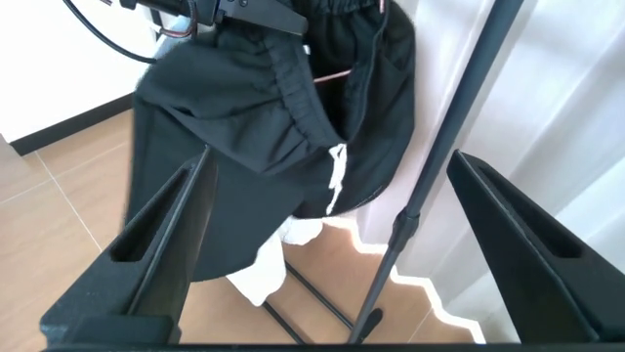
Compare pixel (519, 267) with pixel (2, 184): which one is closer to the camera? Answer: pixel (519, 267)
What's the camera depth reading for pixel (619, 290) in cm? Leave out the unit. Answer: 8.3
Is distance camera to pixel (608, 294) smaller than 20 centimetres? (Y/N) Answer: Y
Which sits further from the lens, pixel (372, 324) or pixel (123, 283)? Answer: pixel (372, 324)
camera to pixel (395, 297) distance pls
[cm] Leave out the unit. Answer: 122.4
